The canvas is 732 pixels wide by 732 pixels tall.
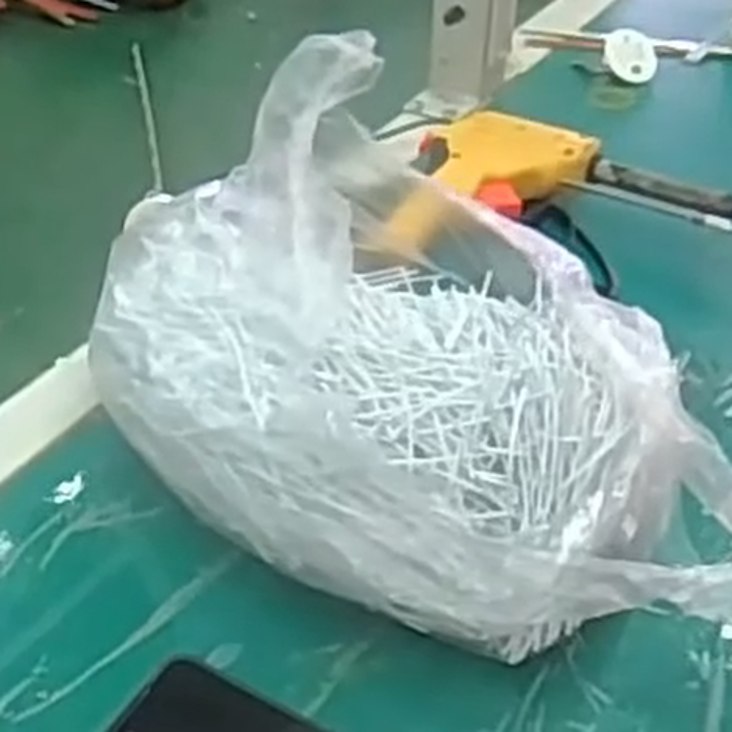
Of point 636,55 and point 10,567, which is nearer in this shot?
point 10,567

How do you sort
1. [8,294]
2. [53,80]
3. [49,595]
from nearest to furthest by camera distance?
[49,595] → [8,294] → [53,80]

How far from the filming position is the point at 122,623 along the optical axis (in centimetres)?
47.3

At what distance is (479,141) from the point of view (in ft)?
2.37

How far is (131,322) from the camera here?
509mm

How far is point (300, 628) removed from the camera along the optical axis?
47.6cm

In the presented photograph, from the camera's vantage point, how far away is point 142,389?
49.0cm

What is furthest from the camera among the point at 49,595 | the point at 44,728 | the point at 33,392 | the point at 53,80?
the point at 53,80

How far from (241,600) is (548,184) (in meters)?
0.33

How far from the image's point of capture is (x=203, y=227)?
52.7 cm

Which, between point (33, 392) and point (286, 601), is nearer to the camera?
point (286, 601)

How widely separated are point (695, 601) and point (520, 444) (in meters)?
0.08

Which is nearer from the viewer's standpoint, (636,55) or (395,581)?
(395,581)

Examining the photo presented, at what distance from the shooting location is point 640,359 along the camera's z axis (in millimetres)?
449

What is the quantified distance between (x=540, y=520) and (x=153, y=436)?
15.4 centimetres

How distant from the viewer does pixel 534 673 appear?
0.47m

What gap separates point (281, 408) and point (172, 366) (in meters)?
0.06

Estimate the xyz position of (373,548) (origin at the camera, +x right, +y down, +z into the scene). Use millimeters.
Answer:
(2, 65, 447)

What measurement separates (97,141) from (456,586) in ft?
1.61

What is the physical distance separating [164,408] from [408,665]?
0.13 metres

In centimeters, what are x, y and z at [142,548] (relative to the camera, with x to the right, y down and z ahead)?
(-9.2, 7.5, 50.7)

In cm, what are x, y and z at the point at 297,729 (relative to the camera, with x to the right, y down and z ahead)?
(-2.4, 12.5, 43.2)

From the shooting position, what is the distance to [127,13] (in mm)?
992
